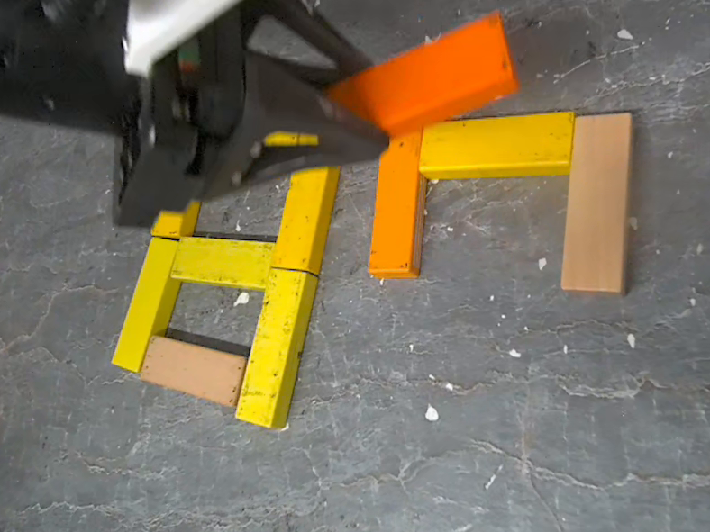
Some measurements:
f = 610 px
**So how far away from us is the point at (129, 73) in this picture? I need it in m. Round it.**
0.20 meters

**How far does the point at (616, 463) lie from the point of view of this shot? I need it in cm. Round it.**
27 centimeters

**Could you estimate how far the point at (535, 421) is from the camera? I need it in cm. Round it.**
30 centimeters

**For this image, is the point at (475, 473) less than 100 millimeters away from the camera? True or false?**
false

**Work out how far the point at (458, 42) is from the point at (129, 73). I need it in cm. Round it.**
12 centimeters

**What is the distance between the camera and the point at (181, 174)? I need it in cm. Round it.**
20 centimeters

